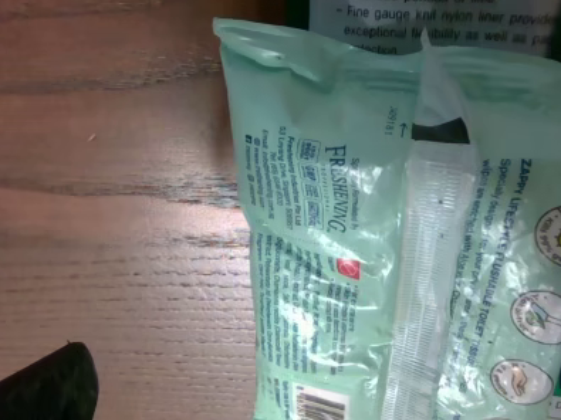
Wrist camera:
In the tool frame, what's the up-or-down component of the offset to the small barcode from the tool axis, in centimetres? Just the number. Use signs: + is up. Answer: -3.5
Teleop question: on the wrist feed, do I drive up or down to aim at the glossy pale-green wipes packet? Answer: up
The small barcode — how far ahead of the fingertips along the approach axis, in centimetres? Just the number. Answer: 2.2
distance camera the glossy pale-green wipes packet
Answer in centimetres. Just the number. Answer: 9.8
